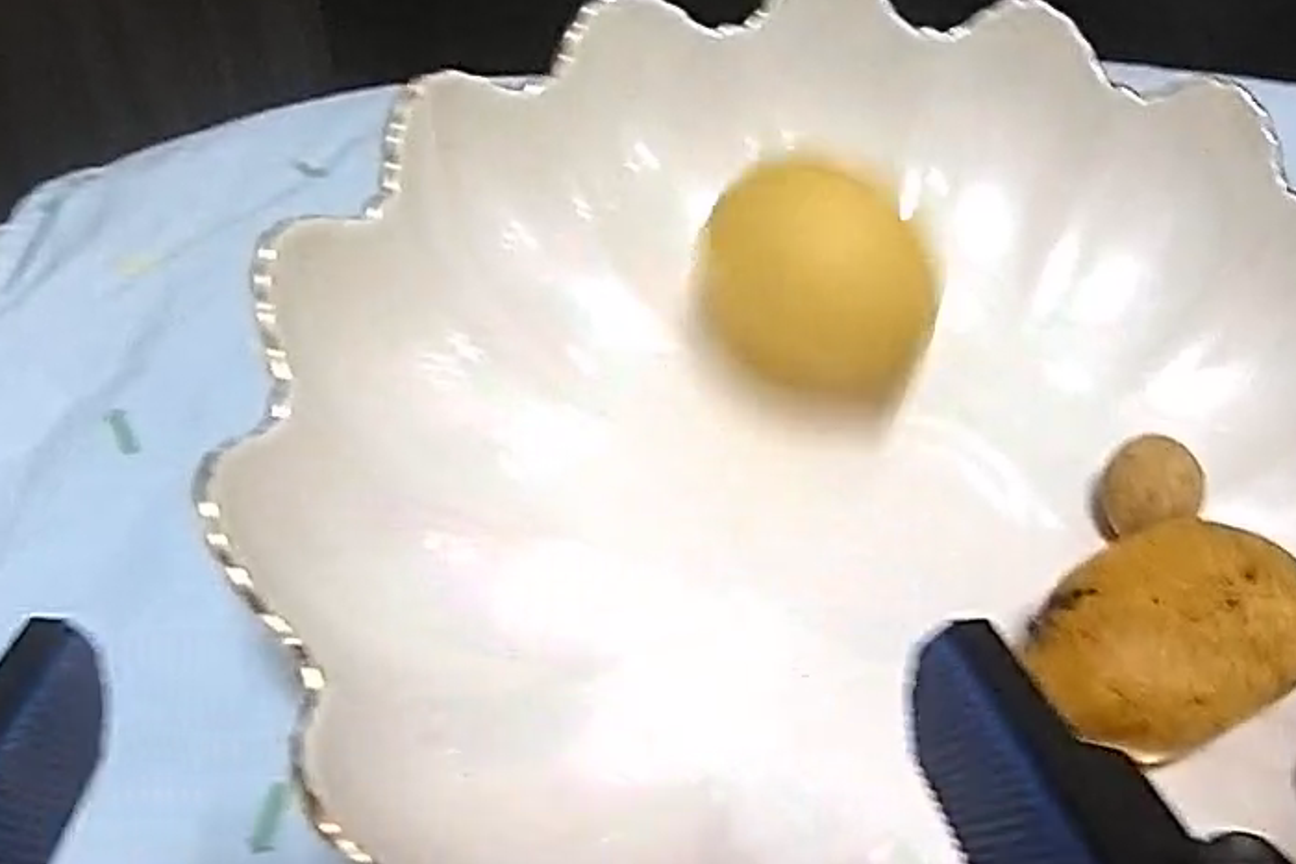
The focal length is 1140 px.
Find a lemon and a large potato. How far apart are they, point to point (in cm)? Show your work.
Lemon: pixel (813, 280), depth ≈ 24.2 cm
Large potato: pixel (1193, 622), depth ≈ 18.5 cm
Offset across the image ≈ 9.4 cm
Depth offset = 24.2 - 18.5 = 5.7 cm
Distance = √(offset across the image² + depth offset²) = √(9.4² + 5.7²) = 11.0 cm
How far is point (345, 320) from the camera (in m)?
0.24
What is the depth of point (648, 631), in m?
0.24
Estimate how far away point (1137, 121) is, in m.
0.28
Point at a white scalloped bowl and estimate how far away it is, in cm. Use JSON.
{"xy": [597, 605], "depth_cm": 24.0}
